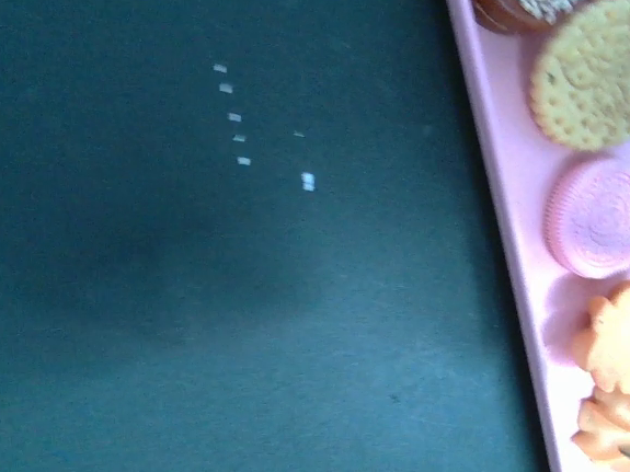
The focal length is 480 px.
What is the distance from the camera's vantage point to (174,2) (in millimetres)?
130

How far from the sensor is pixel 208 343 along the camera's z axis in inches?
5.72

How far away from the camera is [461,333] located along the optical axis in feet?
0.558

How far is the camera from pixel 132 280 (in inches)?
5.38

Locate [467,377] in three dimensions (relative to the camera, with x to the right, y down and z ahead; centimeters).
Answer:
(5.6, 5.2, 17.4)

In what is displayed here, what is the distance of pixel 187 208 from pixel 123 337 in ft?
0.138

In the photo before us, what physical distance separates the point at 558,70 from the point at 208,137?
0.364 feet

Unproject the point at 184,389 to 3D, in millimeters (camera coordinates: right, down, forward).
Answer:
(-40, 47, 145)

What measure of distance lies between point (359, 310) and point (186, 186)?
6.8 centimetres

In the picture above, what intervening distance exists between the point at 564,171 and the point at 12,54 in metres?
0.174

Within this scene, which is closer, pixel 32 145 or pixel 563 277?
pixel 32 145

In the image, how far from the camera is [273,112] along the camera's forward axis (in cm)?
14.1

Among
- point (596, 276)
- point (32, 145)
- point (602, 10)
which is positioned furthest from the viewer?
point (596, 276)

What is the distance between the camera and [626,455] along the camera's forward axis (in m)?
0.183

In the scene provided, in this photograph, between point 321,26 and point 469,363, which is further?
point 469,363

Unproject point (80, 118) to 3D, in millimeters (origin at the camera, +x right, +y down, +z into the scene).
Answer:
(-63, -31, 127)

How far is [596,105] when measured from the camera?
15.7cm

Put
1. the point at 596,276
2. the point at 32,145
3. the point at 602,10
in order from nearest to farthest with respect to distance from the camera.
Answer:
the point at 32,145, the point at 602,10, the point at 596,276

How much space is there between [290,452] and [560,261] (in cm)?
11.6

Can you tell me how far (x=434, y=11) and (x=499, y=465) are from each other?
16.8cm

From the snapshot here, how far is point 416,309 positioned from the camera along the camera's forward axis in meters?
0.164

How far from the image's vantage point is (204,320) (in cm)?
14.4

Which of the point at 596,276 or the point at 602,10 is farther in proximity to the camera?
the point at 596,276
